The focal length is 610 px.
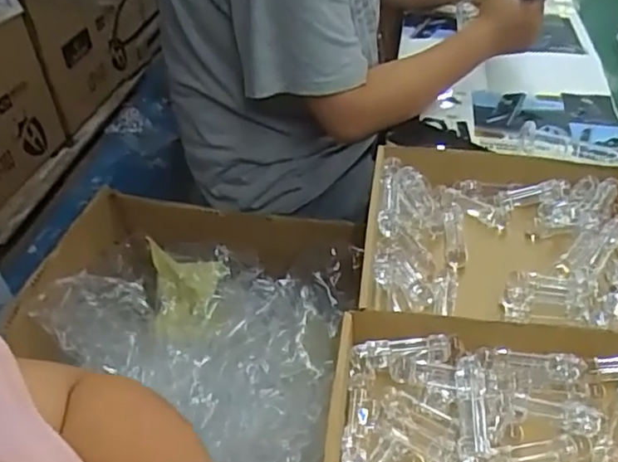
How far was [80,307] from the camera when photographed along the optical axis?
0.811 m

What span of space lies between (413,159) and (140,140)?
5.822 feet

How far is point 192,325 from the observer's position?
80.6cm

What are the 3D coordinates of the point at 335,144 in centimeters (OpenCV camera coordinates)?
(4.7, -13.4, 99.3)

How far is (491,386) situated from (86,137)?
199.7 centimetres

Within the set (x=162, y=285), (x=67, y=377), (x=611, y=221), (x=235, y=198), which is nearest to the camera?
(x=67, y=377)

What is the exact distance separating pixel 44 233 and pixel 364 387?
1688 mm

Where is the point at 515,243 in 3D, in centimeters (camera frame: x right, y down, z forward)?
(23.4, 1.4, 66.2)

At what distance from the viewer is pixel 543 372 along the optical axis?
1.572ft

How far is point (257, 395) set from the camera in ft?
2.252

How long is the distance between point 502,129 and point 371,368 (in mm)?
496

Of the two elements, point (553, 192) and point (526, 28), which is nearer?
point (553, 192)

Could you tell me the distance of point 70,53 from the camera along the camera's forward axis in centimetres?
207.3

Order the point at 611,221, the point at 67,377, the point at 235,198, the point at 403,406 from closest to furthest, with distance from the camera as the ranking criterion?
the point at 67,377
the point at 403,406
the point at 611,221
the point at 235,198

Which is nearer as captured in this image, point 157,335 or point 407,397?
point 407,397

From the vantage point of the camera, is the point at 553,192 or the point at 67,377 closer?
the point at 67,377

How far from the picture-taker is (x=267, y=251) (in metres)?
0.874

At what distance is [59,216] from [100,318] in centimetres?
125.4

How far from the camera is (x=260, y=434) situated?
69.4 centimetres

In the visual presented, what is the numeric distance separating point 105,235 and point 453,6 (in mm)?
739

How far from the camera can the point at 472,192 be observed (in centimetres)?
70.6

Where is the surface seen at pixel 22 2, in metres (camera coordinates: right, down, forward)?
(-0.776, -0.623, 1.930)

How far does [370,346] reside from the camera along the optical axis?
1.628 feet
